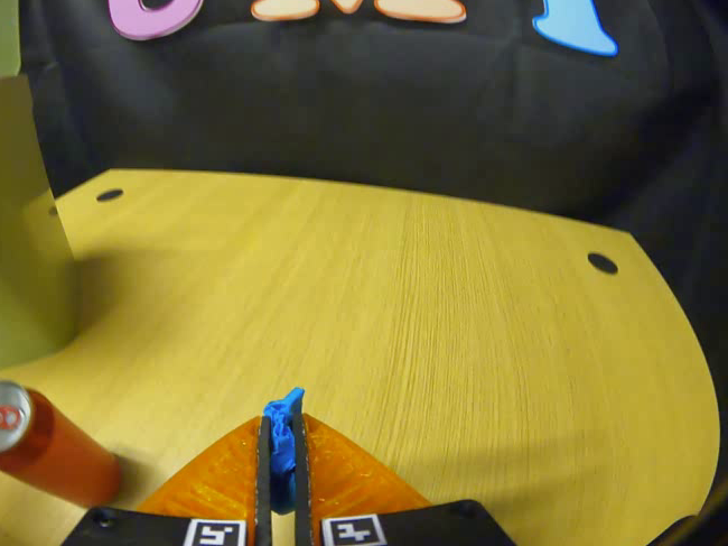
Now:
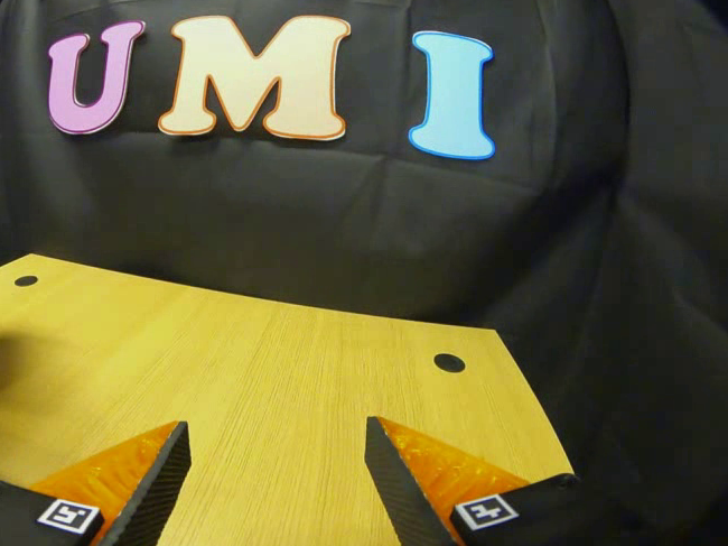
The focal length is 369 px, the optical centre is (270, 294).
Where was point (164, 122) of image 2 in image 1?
[258, 9]
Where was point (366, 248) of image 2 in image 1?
[502, 137]
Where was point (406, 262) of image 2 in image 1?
[542, 155]
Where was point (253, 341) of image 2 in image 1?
[400, 235]
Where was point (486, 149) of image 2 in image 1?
[610, 47]
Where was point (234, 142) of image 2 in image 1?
[343, 25]
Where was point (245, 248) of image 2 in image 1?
[369, 136]
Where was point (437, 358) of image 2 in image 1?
[590, 257]
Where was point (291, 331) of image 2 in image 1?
[437, 225]
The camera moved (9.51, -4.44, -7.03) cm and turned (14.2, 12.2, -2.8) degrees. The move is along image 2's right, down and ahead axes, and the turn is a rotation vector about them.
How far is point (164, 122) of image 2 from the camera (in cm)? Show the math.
Match in image 1: (258, 9)
Lens distortion: too large to triangulate
Estimated depth: about 61.6 cm
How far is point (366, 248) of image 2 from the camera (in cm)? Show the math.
Match in image 1: (502, 137)
Lens distortion: too large to triangulate
Estimated depth: about 64.5 cm
